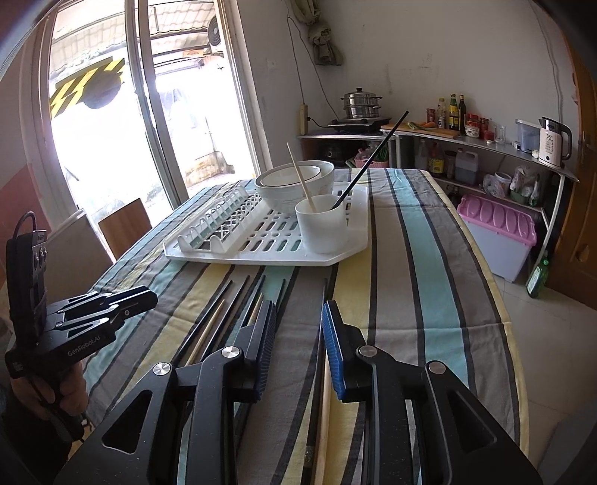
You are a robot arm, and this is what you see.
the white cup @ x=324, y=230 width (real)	6.3 cm
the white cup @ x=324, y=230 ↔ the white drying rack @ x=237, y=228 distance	18.2 cm
